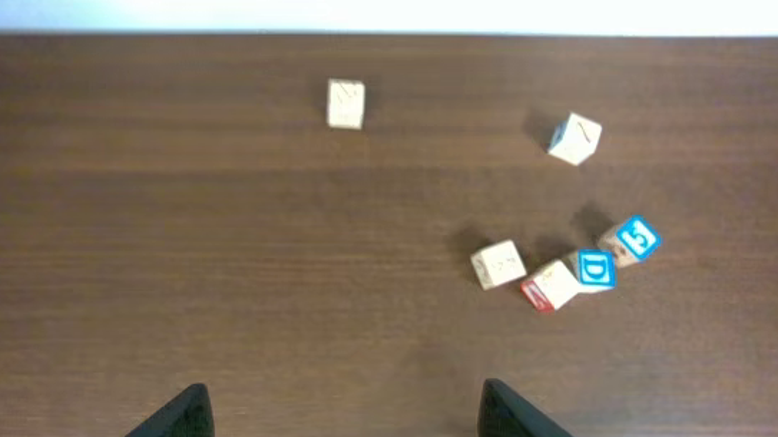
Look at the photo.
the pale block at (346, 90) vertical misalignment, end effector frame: up 1.1 centimeters
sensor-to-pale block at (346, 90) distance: 41.4 centimeters
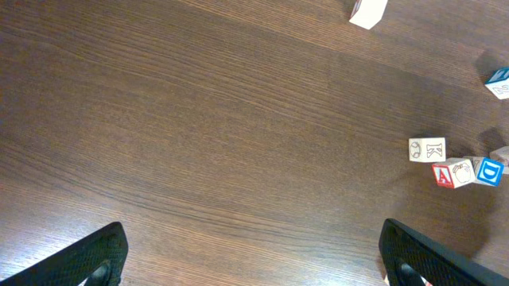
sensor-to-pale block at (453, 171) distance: 32.2 centimeters
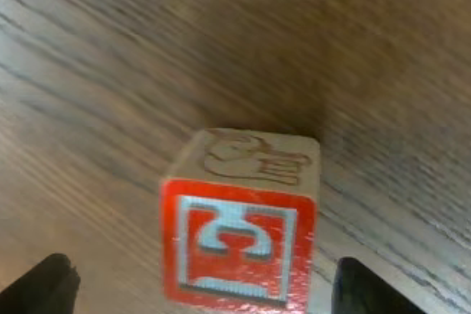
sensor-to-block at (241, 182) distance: 9.1 centimeters
